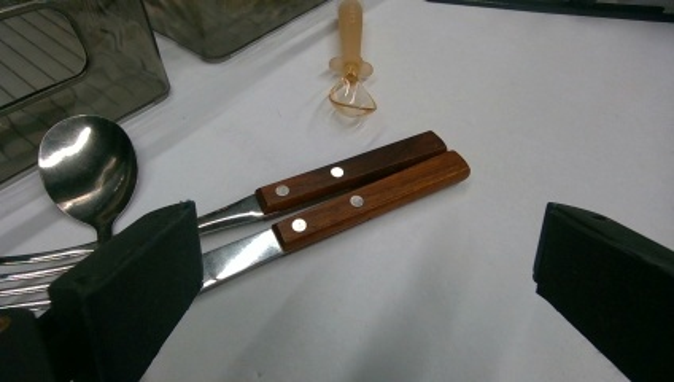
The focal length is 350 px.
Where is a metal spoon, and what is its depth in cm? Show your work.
Position in the image: (88, 164)
Opposite edges: (47, 131), (128, 201)
Apparent size = √((128 - 47)² + (201 - 131)²) = 107 px
Actual size ≈ 4.5 cm
Distance = focal length × actual size / apparent size = 350 × 4.5 / 107 = 14.7 cm
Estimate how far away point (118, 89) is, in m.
0.166
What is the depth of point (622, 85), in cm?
24.9
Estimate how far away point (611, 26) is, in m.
0.304
